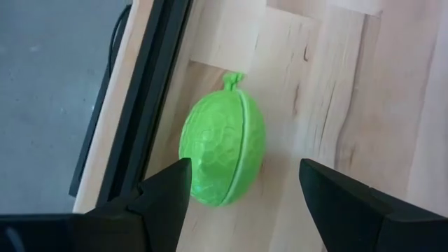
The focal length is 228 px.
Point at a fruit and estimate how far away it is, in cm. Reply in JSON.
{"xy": [222, 157], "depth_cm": 11.7}
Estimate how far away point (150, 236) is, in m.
0.06
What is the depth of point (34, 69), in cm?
98.9
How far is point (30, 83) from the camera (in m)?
0.98
